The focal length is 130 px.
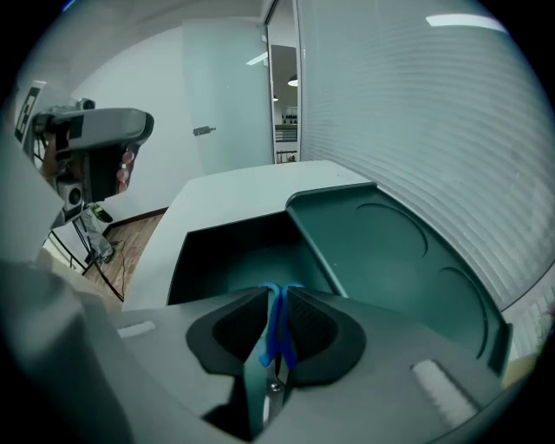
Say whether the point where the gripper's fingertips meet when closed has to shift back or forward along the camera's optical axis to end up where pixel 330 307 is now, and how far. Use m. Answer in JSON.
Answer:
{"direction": "back", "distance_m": 0.043}

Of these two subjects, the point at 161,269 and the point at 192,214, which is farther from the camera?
the point at 192,214

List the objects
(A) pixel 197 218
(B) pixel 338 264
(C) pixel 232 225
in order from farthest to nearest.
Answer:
(A) pixel 197 218
(C) pixel 232 225
(B) pixel 338 264

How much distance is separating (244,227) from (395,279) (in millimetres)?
180

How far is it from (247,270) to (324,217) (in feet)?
0.411

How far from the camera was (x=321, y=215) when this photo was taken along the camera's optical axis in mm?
162

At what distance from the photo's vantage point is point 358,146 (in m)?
0.406

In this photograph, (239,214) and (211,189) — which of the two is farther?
(211,189)

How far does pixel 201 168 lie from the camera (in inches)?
53.72

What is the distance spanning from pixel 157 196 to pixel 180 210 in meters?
1.664

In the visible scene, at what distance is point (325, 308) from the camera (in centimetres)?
6.4

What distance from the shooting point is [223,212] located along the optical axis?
11.18 inches

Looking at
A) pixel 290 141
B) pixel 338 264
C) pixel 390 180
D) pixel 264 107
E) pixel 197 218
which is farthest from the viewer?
pixel 290 141

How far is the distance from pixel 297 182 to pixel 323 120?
0.446 m

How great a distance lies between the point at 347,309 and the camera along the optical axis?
6.1cm

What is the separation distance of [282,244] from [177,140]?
5.505ft

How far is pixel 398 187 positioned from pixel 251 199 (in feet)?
1.405

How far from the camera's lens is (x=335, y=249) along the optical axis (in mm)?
125

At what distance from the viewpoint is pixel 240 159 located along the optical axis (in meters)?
1.535

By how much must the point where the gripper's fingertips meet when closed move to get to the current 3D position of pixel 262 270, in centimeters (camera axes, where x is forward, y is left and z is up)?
(6.7, 1.6, -1.5)

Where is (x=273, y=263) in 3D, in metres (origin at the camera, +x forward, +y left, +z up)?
(0.180, 0.007, -0.061)

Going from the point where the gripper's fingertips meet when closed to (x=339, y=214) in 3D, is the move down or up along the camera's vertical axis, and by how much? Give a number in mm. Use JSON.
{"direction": "up", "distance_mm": 61}

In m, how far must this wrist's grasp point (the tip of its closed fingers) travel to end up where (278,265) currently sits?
0.072

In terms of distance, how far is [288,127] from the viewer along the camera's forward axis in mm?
2029

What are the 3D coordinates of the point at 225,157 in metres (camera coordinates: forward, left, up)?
(1.432, 0.639, 0.762)

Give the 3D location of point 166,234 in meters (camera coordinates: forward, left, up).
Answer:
(0.223, 0.234, -0.030)

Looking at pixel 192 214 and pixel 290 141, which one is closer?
pixel 192 214
